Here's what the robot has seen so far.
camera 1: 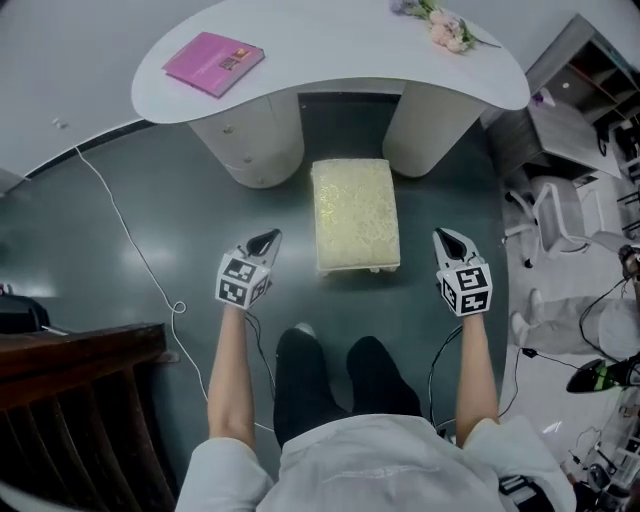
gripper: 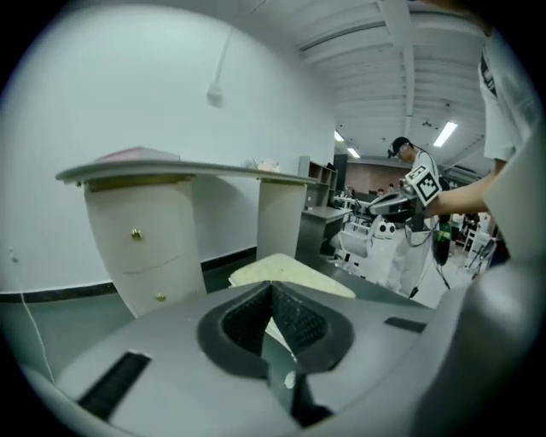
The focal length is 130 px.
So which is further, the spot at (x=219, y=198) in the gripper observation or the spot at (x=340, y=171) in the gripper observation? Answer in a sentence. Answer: Between the spot at (x=219, y=198) in the gripper observation and the spot at (x=340, y=171) in the gripper observation, the one lying at greater depth is the spot at (x=340, y=171) in the gripper observation.
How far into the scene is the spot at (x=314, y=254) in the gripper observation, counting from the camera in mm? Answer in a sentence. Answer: The photo places the spot at (x=314, y=254) in the gripper observation at a depth of 1374 millimeters.
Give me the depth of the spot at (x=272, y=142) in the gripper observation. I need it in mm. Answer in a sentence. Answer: The camera depth at the spot at (x=272, y=142) in the gripper observation is 1038 millimeters.
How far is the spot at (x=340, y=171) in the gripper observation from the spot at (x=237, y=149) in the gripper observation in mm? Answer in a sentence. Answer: From the spot at (x=340, y=171) in the gripper observation to the spot at (x=237, y=149) in the gripper observation it is 1979 millimeters.
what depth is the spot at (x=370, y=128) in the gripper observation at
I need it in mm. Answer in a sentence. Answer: The photo places the spot at (x=370, y=128) in the gripper observation at a depth of 2537 millimeters.
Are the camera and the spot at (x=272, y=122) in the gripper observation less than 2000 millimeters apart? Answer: yes
